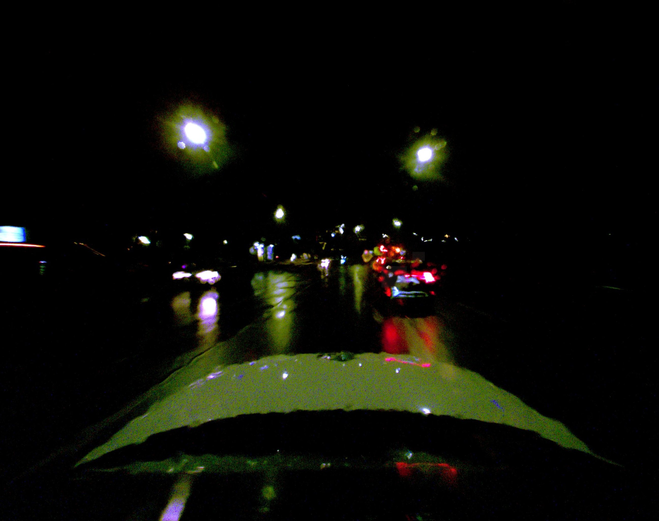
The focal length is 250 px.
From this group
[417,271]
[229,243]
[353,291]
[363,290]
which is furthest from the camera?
[229,243]

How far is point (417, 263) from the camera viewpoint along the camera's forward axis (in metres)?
7.61

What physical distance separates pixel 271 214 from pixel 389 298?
3486 cm

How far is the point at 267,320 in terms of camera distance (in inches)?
250

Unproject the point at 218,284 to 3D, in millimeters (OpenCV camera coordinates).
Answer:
(-6548, 1440, 13990)

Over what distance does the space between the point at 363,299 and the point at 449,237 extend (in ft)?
45.2

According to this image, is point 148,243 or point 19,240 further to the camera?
point 19,240

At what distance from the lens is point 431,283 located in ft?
24.2

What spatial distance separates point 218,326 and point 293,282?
10889 millimetres

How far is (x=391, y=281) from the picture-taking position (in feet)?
24.8

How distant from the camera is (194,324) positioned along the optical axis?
236 inches

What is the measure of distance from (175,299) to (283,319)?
5.84 m

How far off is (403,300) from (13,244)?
2435 centimetres

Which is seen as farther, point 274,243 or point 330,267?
point 330,267

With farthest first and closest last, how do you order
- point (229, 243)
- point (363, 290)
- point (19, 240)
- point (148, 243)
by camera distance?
point (229, 243), point (19, 240), point (148, 243), point (363, 290)

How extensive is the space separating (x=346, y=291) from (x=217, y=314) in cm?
638

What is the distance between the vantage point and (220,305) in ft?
27.8

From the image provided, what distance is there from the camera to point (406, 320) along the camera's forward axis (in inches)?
286

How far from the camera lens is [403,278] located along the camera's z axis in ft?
24.5

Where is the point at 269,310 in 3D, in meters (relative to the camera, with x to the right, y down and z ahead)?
(-1.97, 1.54, 7.53)

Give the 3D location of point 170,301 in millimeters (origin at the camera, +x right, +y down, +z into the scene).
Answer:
(-6026, 1551, 9078)

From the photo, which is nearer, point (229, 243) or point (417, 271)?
point (417, 271)

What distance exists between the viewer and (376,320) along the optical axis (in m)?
6.46
